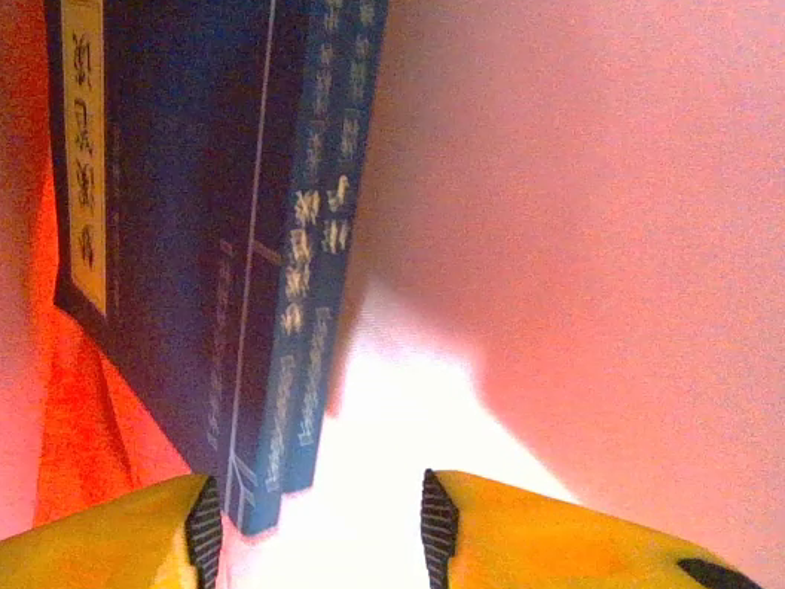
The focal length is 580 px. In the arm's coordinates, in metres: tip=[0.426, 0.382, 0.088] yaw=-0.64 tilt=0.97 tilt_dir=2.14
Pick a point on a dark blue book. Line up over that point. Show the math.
Dark blue book: pixel (220, 174)
Going straight down, the gripper lands at: (471, 437)
Gap right in the picture: about -0.034 m
Gap up in the picture: about 0.052 m
Picture right, in the arm's axes = (cos(yaw), sin(yaw)) = (cos(-0.64), sin(-0.64)) = (0.802, -0.597)
Picture up, in the arm's axes = (-sin(yaw), cos(yaw)) = (0.597, 0.802)
Move = gap right * picture right + gap up * picture up = -0.034 * (0.802, -0.597) + 0.052 * (0.597, 0.802) = (0.004, 0.062) m
Target = tip + move = (0.426, 0.382) + (0.004, 0.062) = (0.430, 0.444) m
Distance to move = sqrt(0.004^2 + 0.062^2) = 0.062 m
Lined up before the move (within 0.02 m)? 0.062 >= 0.02, so no
